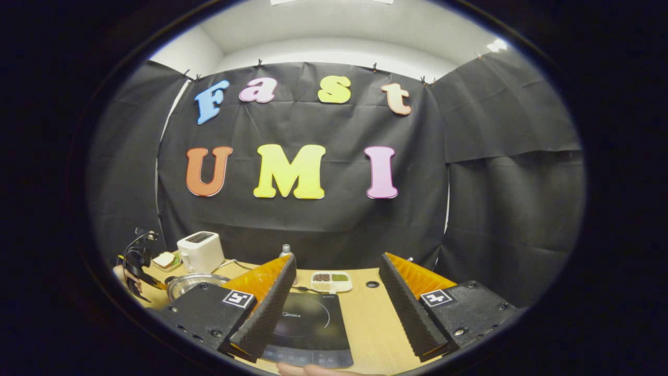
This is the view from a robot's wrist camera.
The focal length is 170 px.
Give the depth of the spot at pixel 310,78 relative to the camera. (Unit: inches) 32.6 in
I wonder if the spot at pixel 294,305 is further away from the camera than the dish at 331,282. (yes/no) no
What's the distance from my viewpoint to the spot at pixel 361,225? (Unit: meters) 0.825 m
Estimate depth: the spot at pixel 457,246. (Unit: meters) 0.698 m
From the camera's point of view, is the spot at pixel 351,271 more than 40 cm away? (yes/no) yes
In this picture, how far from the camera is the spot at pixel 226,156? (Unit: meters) 0.744 m
